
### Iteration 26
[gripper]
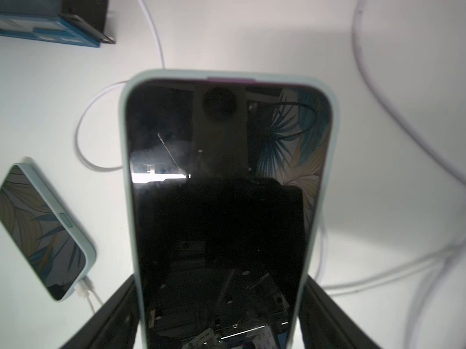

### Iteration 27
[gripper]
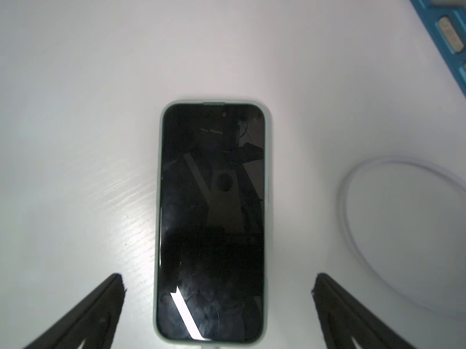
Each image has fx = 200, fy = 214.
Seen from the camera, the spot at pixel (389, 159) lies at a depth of 15cm.
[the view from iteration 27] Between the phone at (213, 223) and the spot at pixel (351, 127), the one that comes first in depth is the phone at (213, 223).
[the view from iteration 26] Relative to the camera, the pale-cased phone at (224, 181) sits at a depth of 7cm.
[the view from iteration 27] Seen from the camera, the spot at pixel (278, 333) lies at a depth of 14cm.
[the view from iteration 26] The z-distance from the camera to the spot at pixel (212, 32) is 18cm.
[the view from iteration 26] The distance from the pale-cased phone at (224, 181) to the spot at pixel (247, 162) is 1cm.
